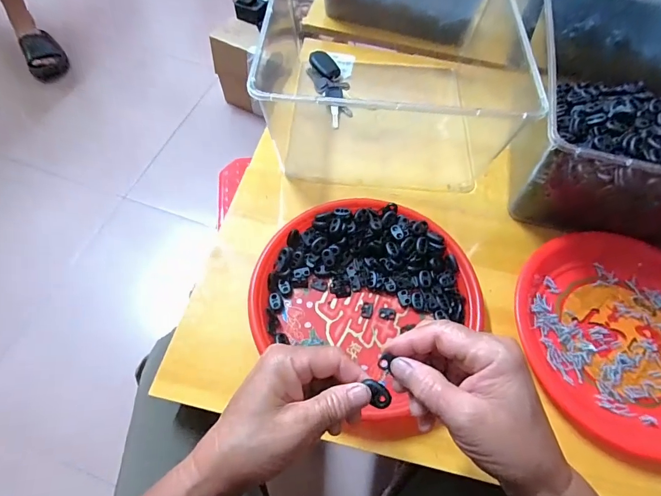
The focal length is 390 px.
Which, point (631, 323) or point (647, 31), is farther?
point (647, 31)

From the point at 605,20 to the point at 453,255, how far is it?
0.433m

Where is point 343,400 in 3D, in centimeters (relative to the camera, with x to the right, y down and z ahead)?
(0.9, 9.8, 24.7)

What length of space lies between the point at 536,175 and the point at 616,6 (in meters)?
0.332

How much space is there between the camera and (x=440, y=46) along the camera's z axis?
635 mm

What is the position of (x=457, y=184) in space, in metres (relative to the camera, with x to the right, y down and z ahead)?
(0.167, -0.084, 0.508)

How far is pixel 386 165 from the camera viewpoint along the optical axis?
525 millimetres

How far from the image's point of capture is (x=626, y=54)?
0.572m

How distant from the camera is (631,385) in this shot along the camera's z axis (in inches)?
15.43

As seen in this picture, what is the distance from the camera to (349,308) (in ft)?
1.376

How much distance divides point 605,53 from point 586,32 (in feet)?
0.153

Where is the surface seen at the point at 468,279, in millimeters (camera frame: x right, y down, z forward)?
(151, 35, 420)

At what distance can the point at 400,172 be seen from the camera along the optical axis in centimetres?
51.8

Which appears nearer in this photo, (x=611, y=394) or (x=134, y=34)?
(x=611, y=394)

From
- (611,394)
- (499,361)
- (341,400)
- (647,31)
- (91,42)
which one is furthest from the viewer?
(91,42)

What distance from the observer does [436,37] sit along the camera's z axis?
63.8cm

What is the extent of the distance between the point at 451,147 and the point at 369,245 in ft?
0.661

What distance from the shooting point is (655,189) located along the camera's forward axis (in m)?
0.379

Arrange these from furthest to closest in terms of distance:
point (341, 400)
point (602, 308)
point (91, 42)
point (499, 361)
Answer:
1. point (91, 42)
2. point (602, 308)
3. point (341, 400)
4. point (499, 361)

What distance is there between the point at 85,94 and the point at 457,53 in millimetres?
1643

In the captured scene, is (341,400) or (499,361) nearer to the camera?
(499,361)

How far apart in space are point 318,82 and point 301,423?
0.511 metres

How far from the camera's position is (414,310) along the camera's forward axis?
16.50 inches
